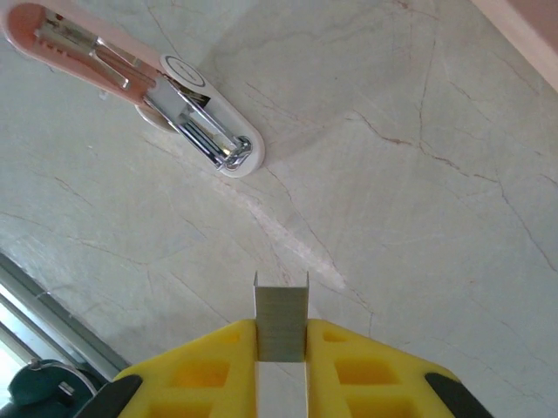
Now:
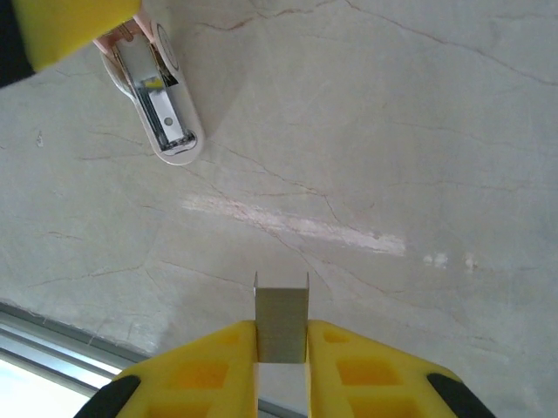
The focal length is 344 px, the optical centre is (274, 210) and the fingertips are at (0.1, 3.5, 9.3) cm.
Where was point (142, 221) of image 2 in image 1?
[174, 230]
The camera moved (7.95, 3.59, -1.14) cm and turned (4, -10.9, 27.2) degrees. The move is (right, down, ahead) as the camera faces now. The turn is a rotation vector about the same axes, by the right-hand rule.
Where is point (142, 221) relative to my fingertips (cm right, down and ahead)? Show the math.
In image 1: (174, 230)
Lens distortion: small
Corrected for the turn = (174, 230) rotated by (-4, 10.9, -27.2) degrees = (264, 280)
Shift in x = 264 - 142 = 122 px
Pixels from centre = 264 - 274 = -10 px
Depth = (focal length × move right - pixels from centre × move ahead) / shift = (344 × 7.95 - (-10) × (-1.14)) / 122 = (2734.8 - 11.4) / 122 = 2723.4 / 122 = 22.3 cm
Right of the camera = (x - centre x) × depth / focal length = (142 - 274) × 22.3 / 344 = -8.6 cm
Down from the camera = (y - centre y) × depth / focal length = (221 - 210) × 22.3 / 344 = 0.7 cm
Offset = (right, down, depth) - fingertips = (-8.6, 0.7, 22.3) - (0.1, 3.5, 9.3) = (-8.7, -2.8, 13.0) cm
Between the fingers? no
